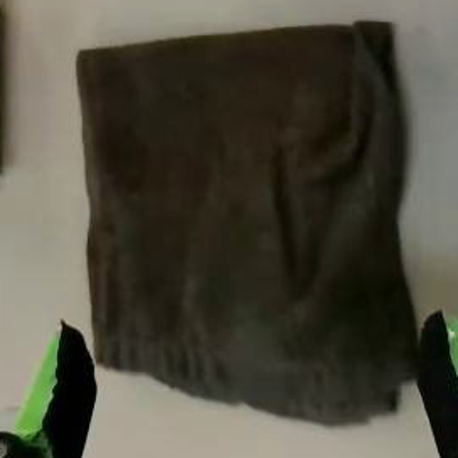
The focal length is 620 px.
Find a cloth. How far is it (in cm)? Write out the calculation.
Location: (239, 219)
Endpoints: (238, 32), (258, 410)
Apparent span = √((258 − 238)² + (410 − 32)²) = 379 px
Physical span ≈ 16.9 cm
Depth = focal length × physical span / apparent span = 620 × 16.9 / 379 = 27.6 cm
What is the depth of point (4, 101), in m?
0.35
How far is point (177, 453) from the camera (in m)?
0.30
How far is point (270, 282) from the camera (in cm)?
24.9
